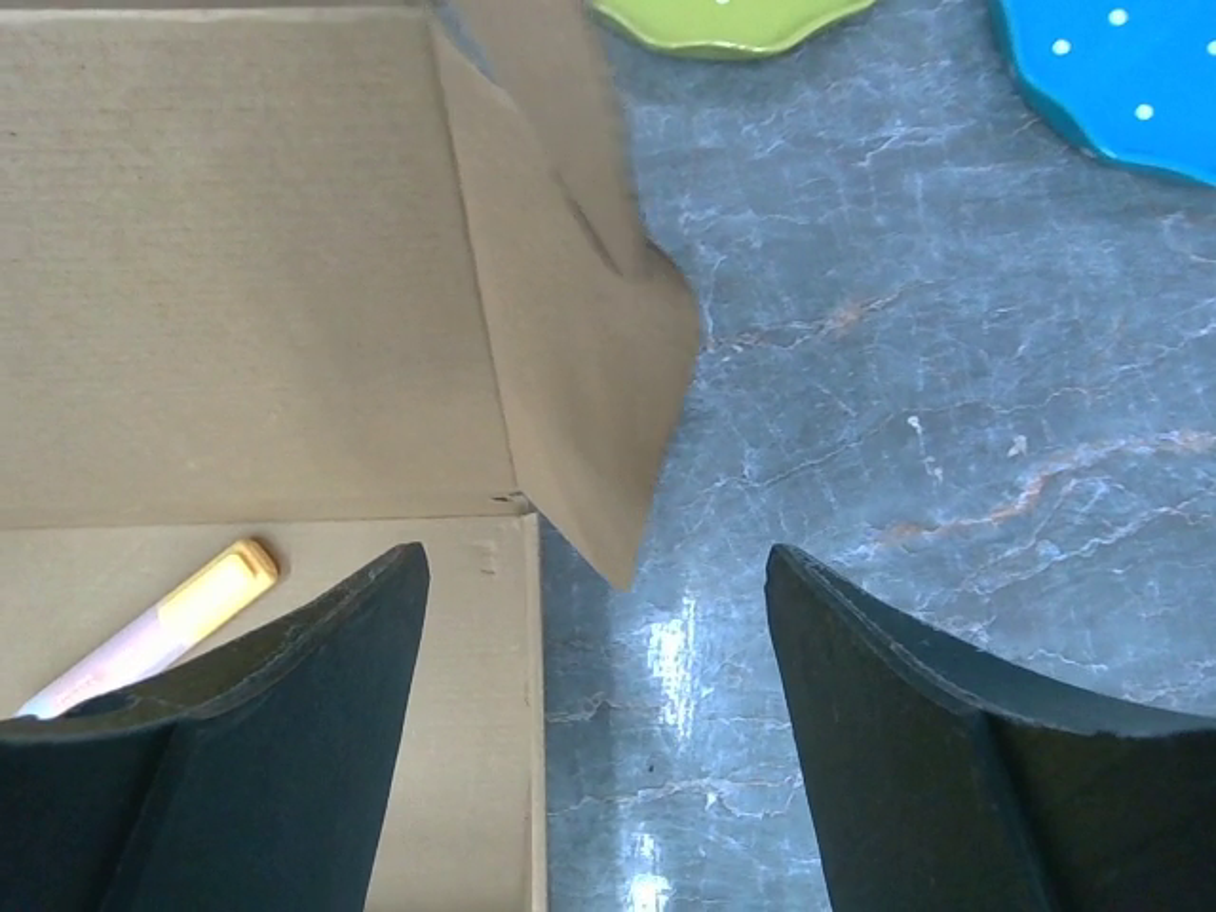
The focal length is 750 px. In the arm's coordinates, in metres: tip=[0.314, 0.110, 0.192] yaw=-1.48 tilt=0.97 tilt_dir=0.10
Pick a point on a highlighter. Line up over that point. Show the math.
Highlighter: at (242, 570)
Spot straight below the gripper: (601, 549)
Offset right in the image ≈ -0.147 m
Offset up in the image ≈ -0.008 m
Image right, in the arm's axes = (cos(yaw), sin(yaw)) = (cos(-1.48), sin(-1.48)) = (0.091, -0.996)
Image up, in the arm's axes = (-sin(yaw), cos(yaw)) = (0.996, 0.091)
Move = offset right × image right + offset up × image up = -0.147 × (0.091, -0.996) + (-0.008) × (0.996, 0.091) = (-0.021, 0.146) m
Target = tip + move = (0.314, 0.110) + (-0.021, 0.146) = (0.293, 0.256) m
Distance to move = √((-0.021)² + 0.146²) = 0.148 m
Lined up already (within 0.02 m)? 0.148 ≥ 0.02, so no
